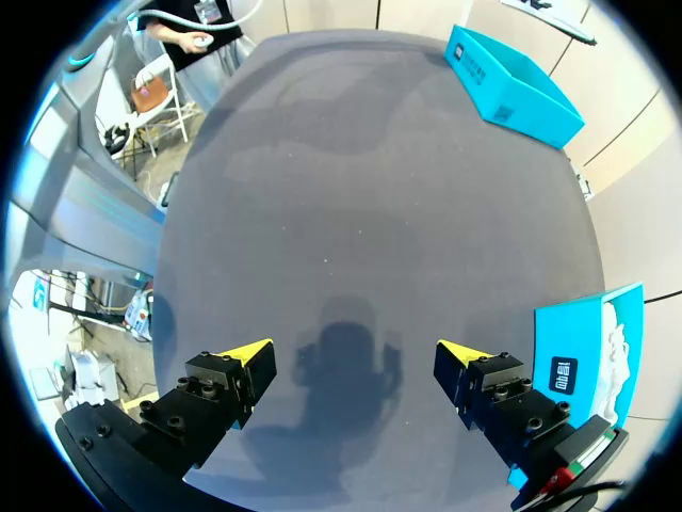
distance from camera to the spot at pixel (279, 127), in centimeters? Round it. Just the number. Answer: 34
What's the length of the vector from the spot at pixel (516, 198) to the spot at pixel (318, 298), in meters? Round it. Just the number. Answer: 0.38
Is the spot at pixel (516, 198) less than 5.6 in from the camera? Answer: no
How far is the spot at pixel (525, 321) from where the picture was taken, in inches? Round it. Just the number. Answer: 11
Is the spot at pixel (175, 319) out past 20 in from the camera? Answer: no
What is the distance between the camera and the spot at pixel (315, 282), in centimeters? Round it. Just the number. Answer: 28
